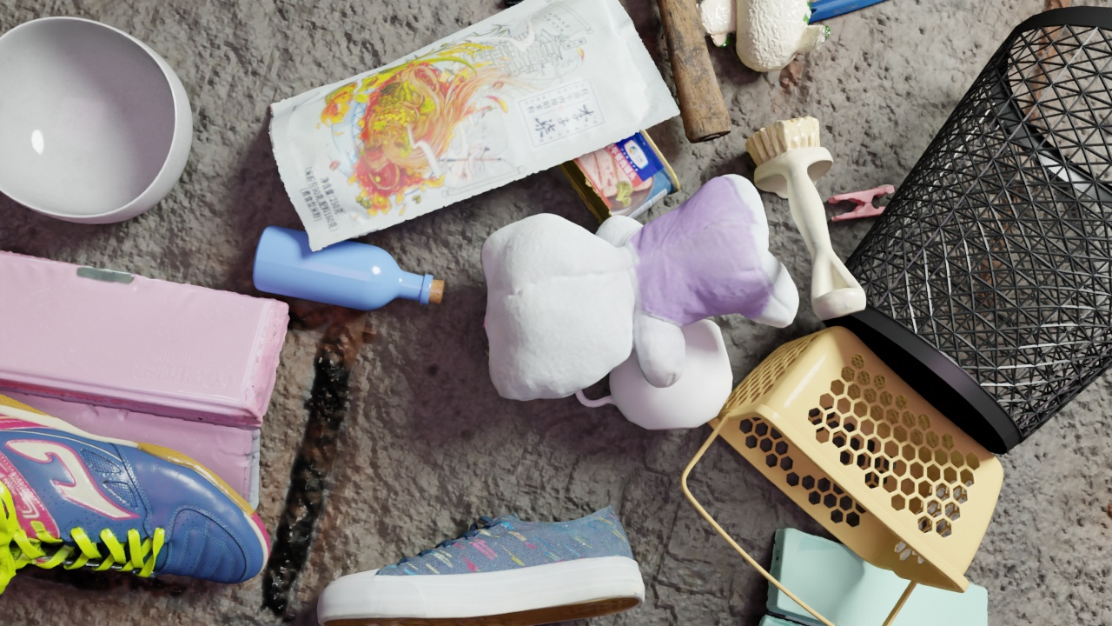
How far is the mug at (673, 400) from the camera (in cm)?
59.6
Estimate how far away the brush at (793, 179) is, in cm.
52.6
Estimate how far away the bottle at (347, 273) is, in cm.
57.8
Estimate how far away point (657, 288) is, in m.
0.49
